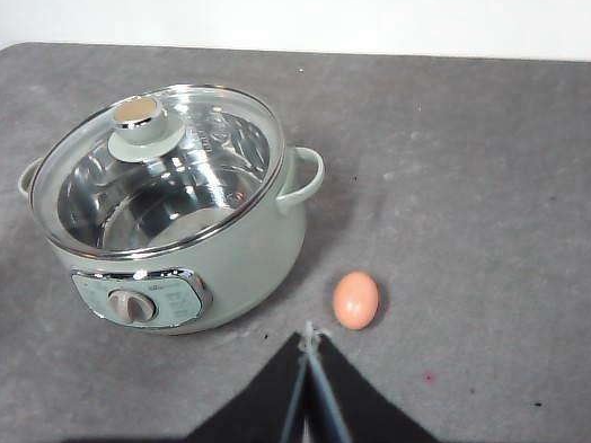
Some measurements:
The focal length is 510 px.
[request] I'm curious how wide the knob located at (132, 306) is.
[reply] 1.5 inches
[request] Work out which of the egg and the pot is closer to the camera.
[reply] The egg
[request] Grasp planning: width of the pot?
[reply] 8.5 inches
[request] Tell me how wide the egg is.
[reply] 1.7 inches
